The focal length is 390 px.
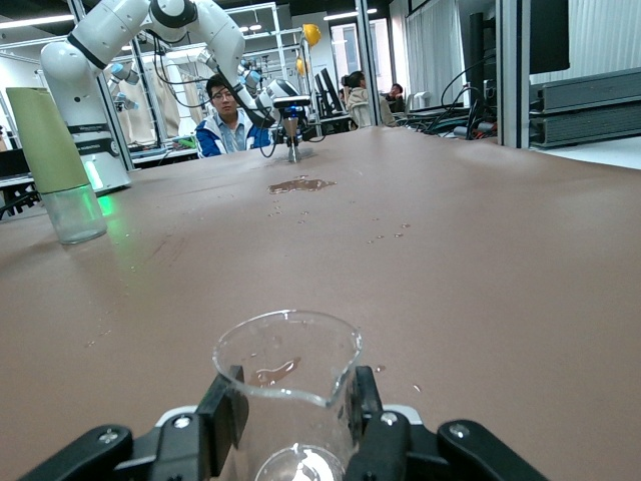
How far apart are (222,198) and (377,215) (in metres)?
0.390

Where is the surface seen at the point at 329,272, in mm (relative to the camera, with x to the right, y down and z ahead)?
(6, 27, 355)

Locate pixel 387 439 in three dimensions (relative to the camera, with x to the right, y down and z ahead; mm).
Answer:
(17, 53, 104)

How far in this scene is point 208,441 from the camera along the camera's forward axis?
0.384 ft

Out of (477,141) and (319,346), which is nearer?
(319,346)

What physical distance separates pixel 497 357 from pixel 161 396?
192 mm

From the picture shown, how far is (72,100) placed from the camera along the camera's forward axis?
100.2 cm

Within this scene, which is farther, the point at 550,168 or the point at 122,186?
the point at 122,186

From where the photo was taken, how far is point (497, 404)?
0.180 metres

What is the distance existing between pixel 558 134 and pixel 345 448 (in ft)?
2.693

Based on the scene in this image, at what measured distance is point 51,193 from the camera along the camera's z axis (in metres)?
0.587

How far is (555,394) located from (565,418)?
0.015 meters

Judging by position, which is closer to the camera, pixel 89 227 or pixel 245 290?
pixel 245 290

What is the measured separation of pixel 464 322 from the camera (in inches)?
9.69

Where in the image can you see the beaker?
[287, 366]

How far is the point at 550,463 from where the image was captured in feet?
0.488

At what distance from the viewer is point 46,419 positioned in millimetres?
223

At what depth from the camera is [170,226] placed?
24.24 inches
